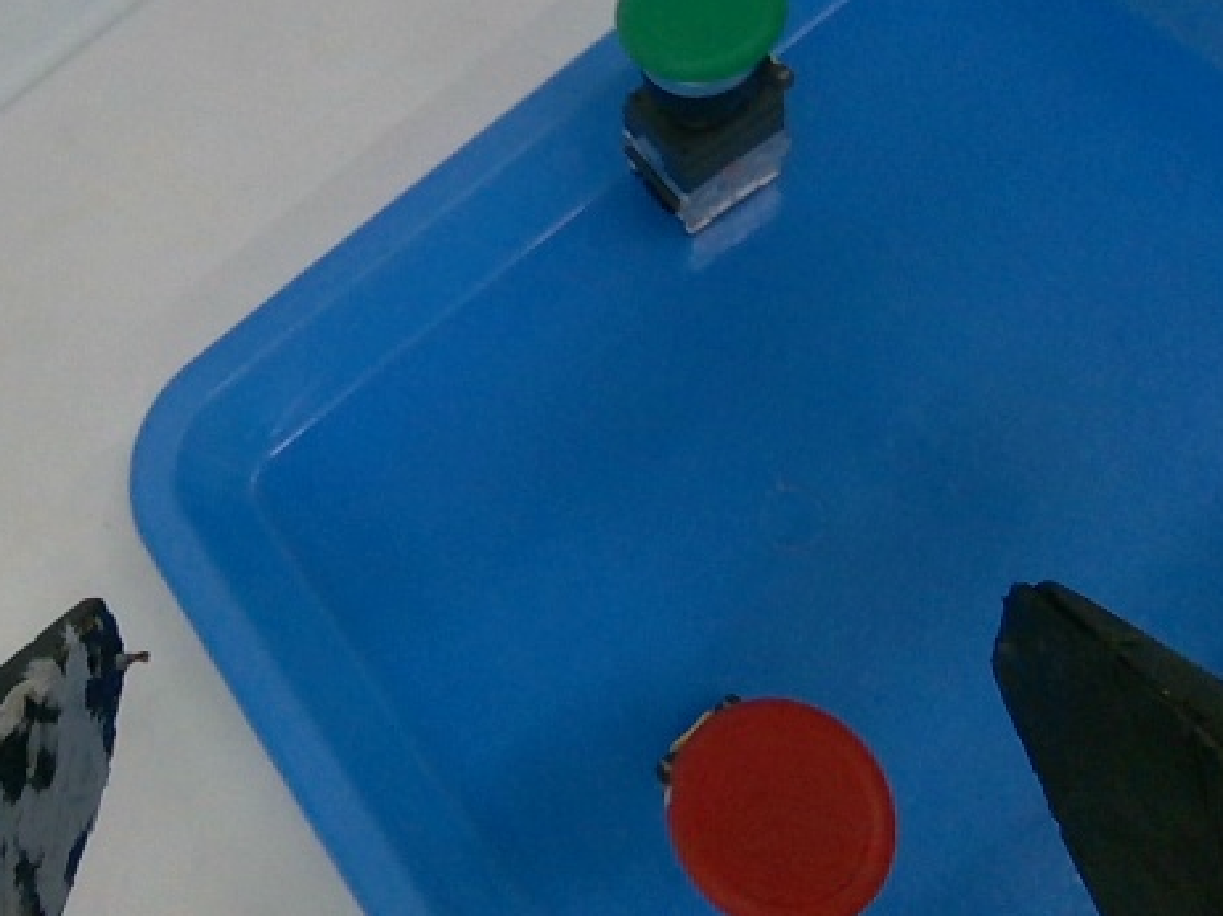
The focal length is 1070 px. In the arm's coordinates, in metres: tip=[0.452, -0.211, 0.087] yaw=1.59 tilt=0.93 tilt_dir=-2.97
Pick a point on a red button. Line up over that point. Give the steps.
Red button: pixel (782, 816)
Going straight down, the gripper lands at: (675, 740)
Error right in the image: about 0.020 m
Error up in the image: about -0.017 m
Image right, in the arm's axes = (cos(yaw), sin(yaw)) = (cos(1.59), sin(1.59)) = (-0.019, 1.000)
Image up, in the arm's axes = (-sin(yaw), cos(yaw)) = (-1.000, -0.019)
Move = error right * image right + error up * image up = 0.020 * (-0.019, 1.000) + (-0.017) * (-1.000, -0.019) = (0.017, 0.020) m
New position = tip + move = (0.452, -0.211) + (0.017, 0.020) = (0.469, -0.191) m
Length of the move = sqrt(0.017^2 + 0.020^2) = 0.026 m
Lined up before the move (within 0.02 m)? 0.026 >= 0.02, so no
